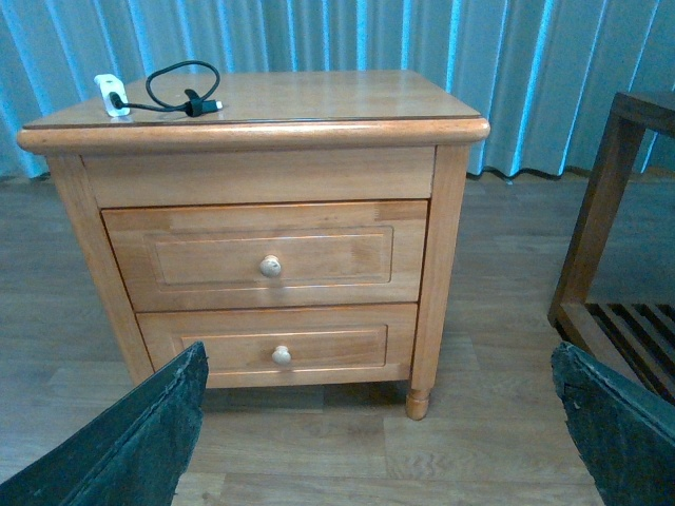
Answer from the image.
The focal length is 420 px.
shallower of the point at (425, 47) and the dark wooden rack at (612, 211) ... The dark wooden rack at (612, 211)
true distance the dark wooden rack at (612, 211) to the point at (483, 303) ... 32.5 cm
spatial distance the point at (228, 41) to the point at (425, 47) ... 69.6 cm
